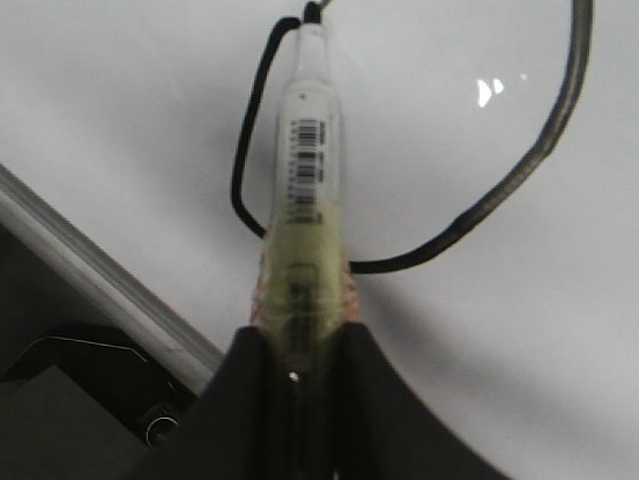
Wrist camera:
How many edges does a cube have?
A cube has twelve edges.
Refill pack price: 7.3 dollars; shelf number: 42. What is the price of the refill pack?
7.3 dollars
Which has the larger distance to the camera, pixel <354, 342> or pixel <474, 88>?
pixel <474, 88>
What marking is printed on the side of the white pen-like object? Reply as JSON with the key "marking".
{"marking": "barcode"}
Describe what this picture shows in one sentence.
A dark gripper holds a white and yellowish pen-like object over a shiny white surface, with a dark curved line running around it.
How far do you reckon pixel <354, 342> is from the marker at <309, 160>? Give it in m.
0.040 meters
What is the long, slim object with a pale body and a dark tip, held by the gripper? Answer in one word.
Marker
